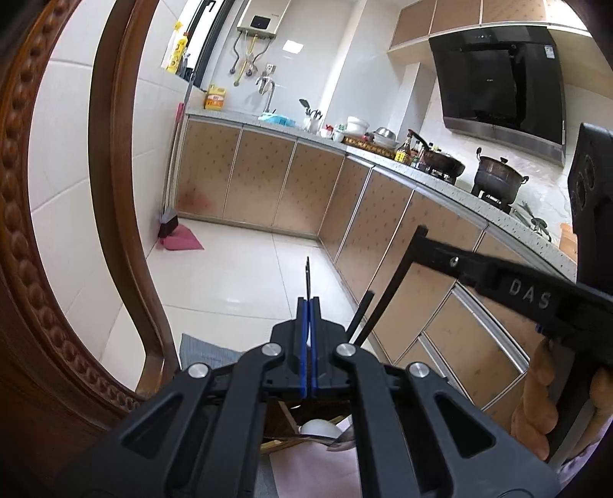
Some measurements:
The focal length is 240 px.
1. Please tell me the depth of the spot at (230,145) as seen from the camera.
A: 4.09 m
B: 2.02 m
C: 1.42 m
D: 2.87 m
C
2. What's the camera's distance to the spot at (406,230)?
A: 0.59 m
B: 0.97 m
B
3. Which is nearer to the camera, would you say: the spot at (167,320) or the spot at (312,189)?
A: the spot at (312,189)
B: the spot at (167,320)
B
